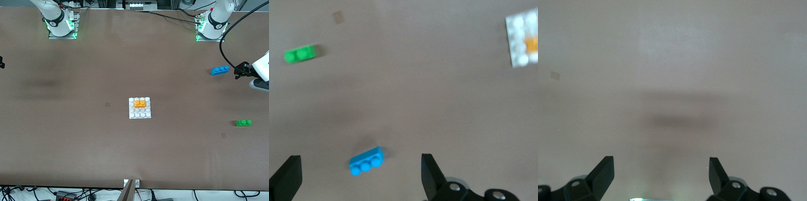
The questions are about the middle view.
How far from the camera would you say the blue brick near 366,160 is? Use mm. Roughly 567 millimeters.
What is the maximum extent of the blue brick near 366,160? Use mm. Estimated 102 millimeters.
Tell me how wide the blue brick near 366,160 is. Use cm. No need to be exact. 5 centimeters wide.
